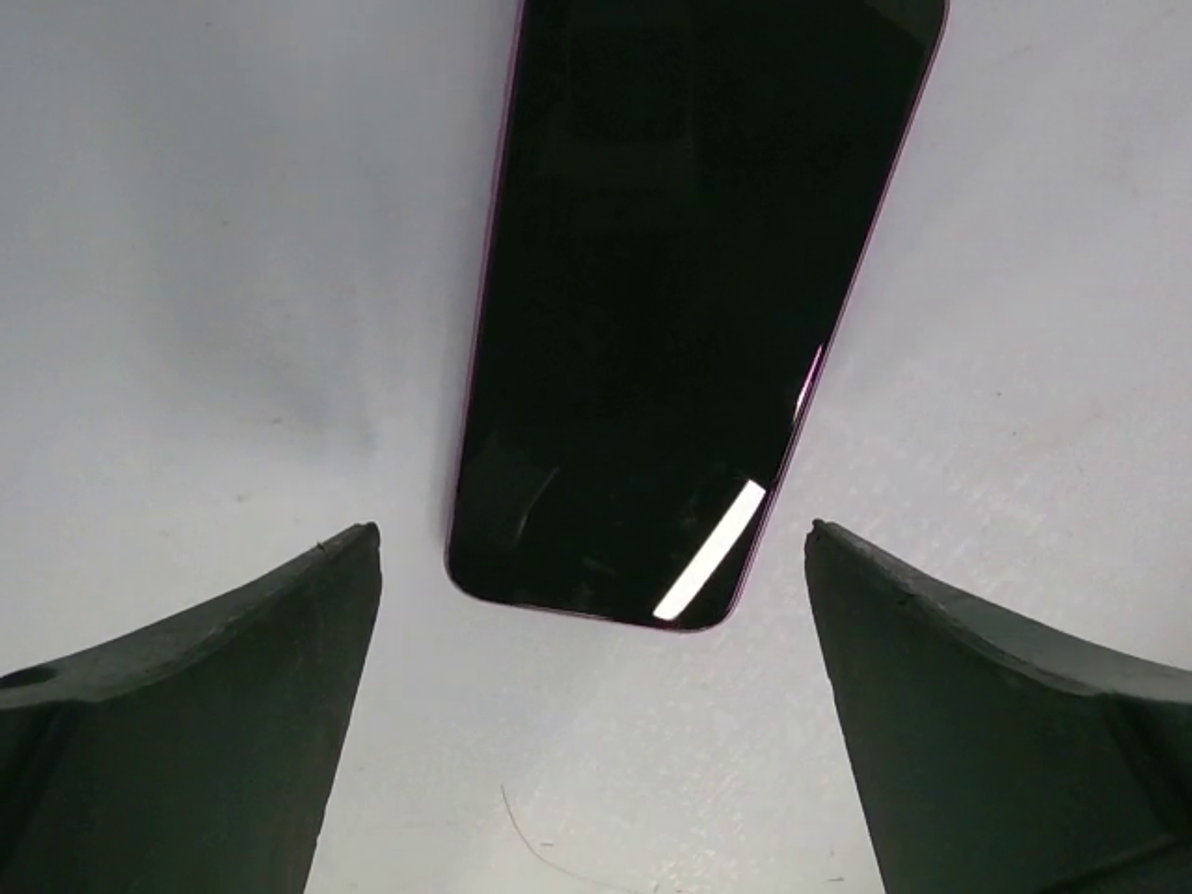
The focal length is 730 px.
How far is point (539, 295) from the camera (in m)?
0.145
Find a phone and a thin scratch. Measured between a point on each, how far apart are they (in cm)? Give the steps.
Phone: pixel (701, 148), depth ≈ 13.3 cm
Thin scratch: pixel (514, 824), depth ≈ 21.6 cm
Difference across the image ≈ 17.4 cm
Depth difference = 21.6 − 13.3 = 8.3 cm
Total distance = √(difference across the image² + depth difference²) = √(17.4² + 8.3²) = 19.3 cm
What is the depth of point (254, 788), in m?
0.093
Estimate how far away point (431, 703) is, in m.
0.195
